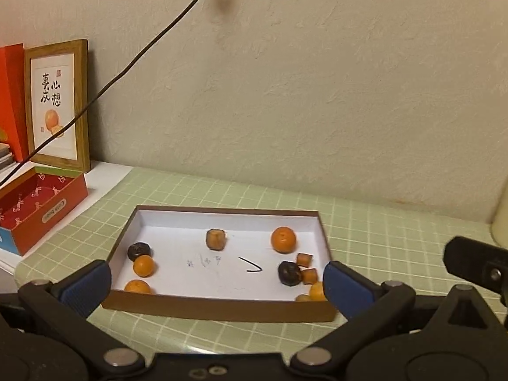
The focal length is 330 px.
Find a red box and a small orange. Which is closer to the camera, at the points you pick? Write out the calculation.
Red box: pixel (8, 218), depth ~ 61.6 cm
Small orange: pixel (283, 240), depth ~ 51.2 cm
Compare the depths: 51.2 < 61.6
Closer: small orange
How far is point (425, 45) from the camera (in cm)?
48.9
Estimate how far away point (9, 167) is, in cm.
84.3
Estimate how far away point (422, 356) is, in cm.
5.3
